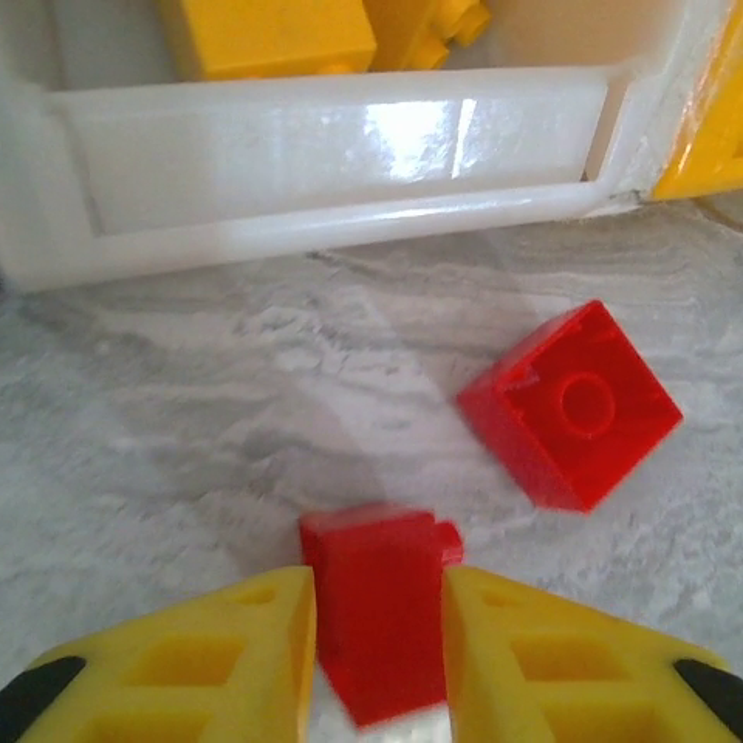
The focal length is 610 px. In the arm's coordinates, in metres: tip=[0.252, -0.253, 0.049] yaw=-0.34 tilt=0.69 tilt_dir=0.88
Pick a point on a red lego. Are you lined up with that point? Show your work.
Red lego: pixel (370, 604)
Going straight down, the gripper lands at: (371, 596)
Gap right in the picture ~ -0.001 m
Gap up in the picture ~ -0.001 m
Picture right, in the arm's axes = (cos(yaw), sin(yaw)) = (cos(-0.34), sin(-0.34)) = (0.943, -0.333)
Picture up, in the arm's axes = (-sin(yaw), cos(yaw)) = (0.333, 0.943)
Move = gap right * picture right + gap up * picture up = -0.001 * (0.943, -0.333) + (-0.001) * (0.333, 0.943) = (-0.001, -0.001) m
Target = tip + move = (0.252, -0.253) + (-0.001, -0.001) = (0.251, -0.254) m
Distance to move = sqrt((-0.001)**2 + (-0.001)**2) = 0.001 m
Lined up (within 0.02 m)? 0.001 < 0.02, so yes
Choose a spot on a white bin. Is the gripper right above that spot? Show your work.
White bin: pixel (332, 147)
Going straight down, the gripper lands at: (371, 596)
Gap right in the picture ~ -0.010 m
Gap up in the picture ~ 0.071 m
Picture right, in the arm's axes = (cos(yaw), sin(yaw)) = (cos(-0.34), sin(-0.34)) = (0.943, -0.333)
Picture up, in the arm's axes = (-sin(yaw), cos(yaw)) = (0.333, 0.943)
Move = gap right * picture right + gap up * picture up = -0.010 * (0.943, -0.333) + 0.071 * (0.333, 0.943) = (0.014, 0.070) m
Target = tip + move = (0.252, -0.253) + (0.014, 0.070) = (0.266, -0.183) m
Distance to move = sqrt(0.014**2 + 0.070**2) = 0.071 m
Lined up (within 0.02 m)? 0.071 >= 0.02, so no
